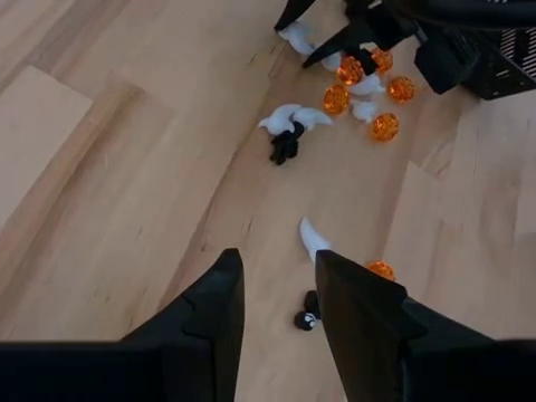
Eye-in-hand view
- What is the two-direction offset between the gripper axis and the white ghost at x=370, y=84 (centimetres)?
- 8.9 centimetres to the right, 4.7 centimetres up.
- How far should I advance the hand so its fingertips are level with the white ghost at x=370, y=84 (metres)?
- Approx. 0.227 metres.
